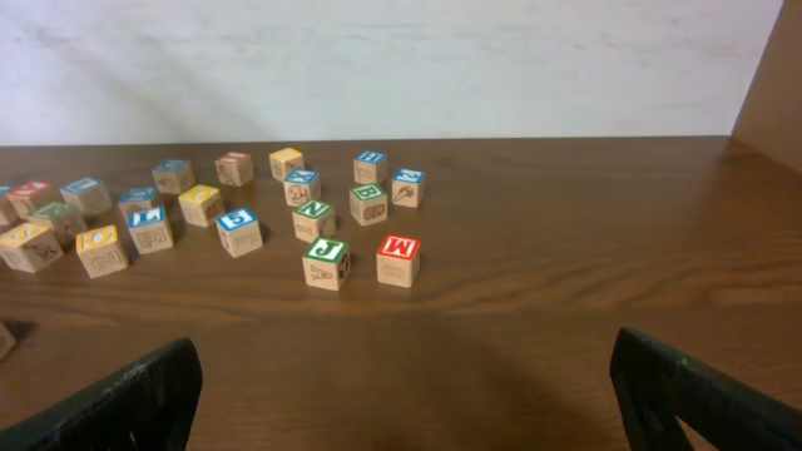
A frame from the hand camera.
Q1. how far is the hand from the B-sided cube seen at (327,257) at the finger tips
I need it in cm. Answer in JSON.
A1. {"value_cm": 23.9}

